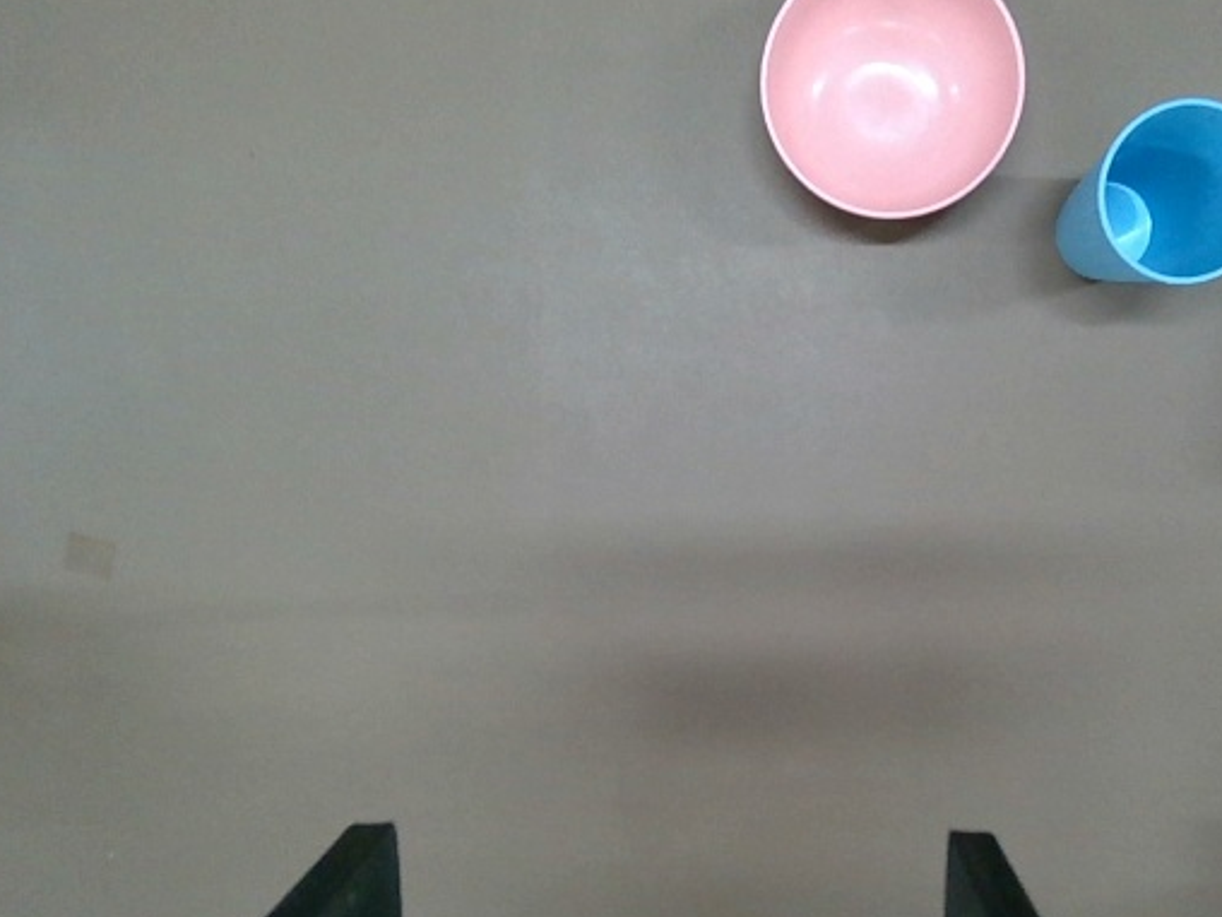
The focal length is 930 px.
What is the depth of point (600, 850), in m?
0.585
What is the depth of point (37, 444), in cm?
55.5
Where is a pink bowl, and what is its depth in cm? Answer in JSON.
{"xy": [893, 56], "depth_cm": 50.6}
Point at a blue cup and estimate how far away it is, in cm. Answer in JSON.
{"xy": [1177, 205], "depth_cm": 49.8}
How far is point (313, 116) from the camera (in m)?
0.529
